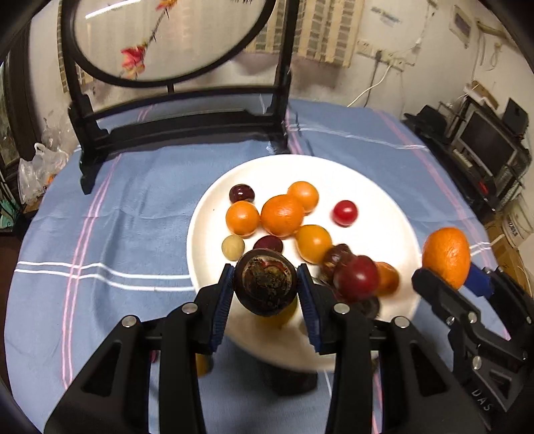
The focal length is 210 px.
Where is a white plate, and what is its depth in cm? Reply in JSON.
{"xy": [382, 234], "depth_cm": 23.0}
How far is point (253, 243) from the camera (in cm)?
21.3
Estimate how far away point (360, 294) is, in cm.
14.1
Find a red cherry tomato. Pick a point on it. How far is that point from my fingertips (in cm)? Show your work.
Where the fingertips would meet: at (264, 272), depth ≈ 13.1 cm
Red cherry tomato: at (345, 211), depth ≈ 22.2 cm
Ahead = object depth - fingertip depth = 22.2 - 13.1 = 9.1 cm
Right of the fingertips ≈ 9.3 cm
Down from the fingertips ≈ -4.3 cm
Distance = √(ahead² + right² + down²) = √(9.1² + 9.3² + (-4.3)²) = 13.7 cm
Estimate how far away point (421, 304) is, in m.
0.182
